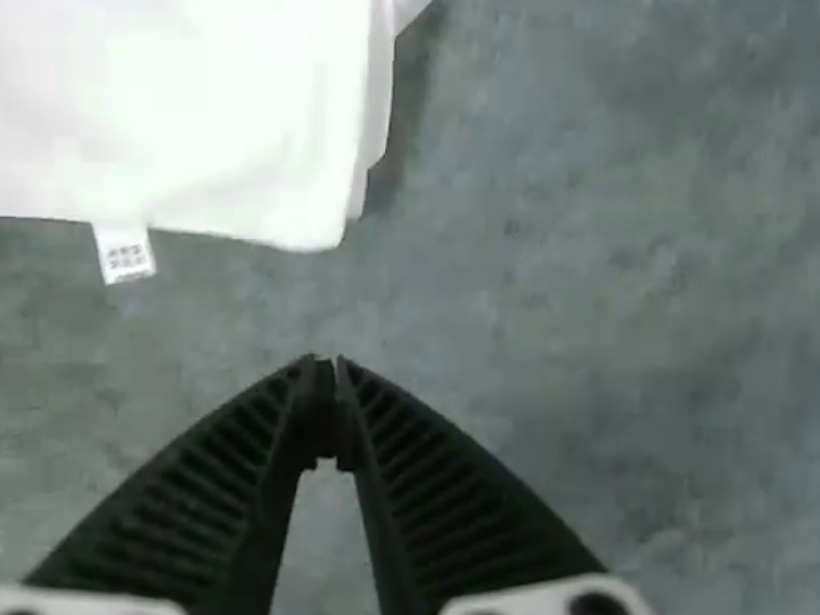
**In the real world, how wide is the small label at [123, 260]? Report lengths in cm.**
1.7cm.

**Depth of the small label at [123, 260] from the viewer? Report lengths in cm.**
22.5cm.

